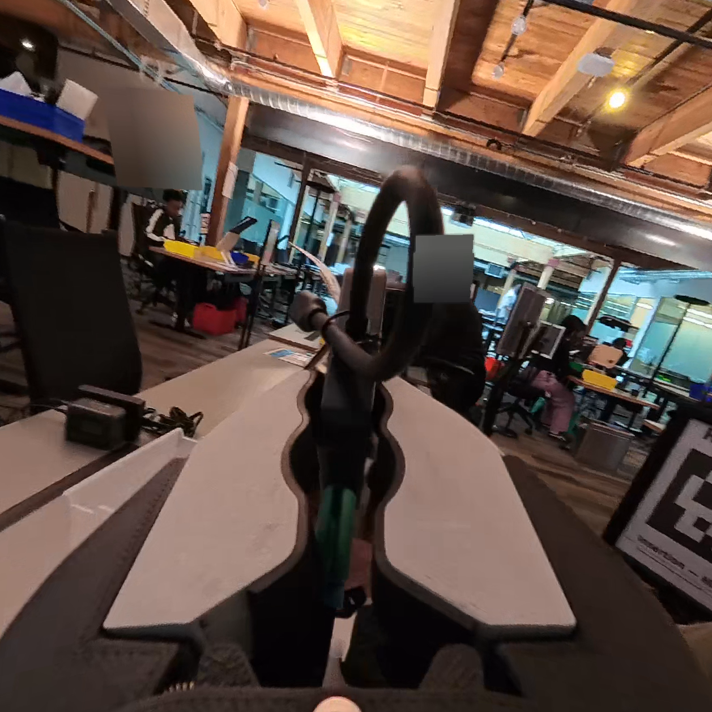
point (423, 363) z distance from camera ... 2.4 m
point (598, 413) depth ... 4.8 m
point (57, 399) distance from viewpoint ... 0.9 m
